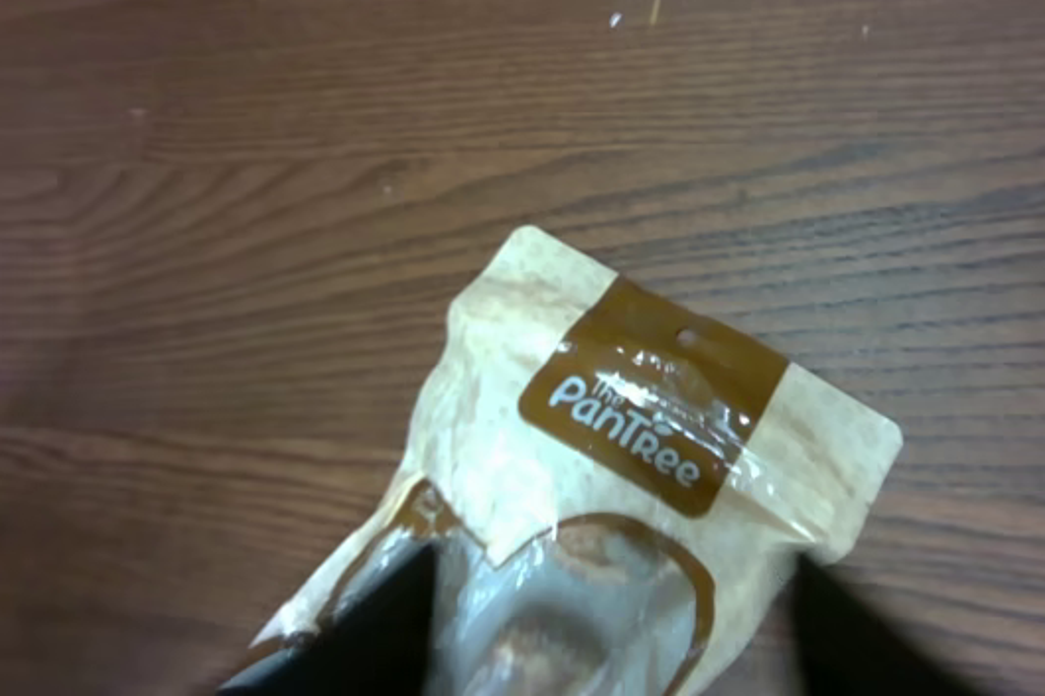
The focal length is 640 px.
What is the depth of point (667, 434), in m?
0.202
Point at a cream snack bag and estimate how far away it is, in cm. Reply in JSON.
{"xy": [635, 456], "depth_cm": 20.1}
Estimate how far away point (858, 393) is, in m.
0.213
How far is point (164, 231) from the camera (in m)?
0.287
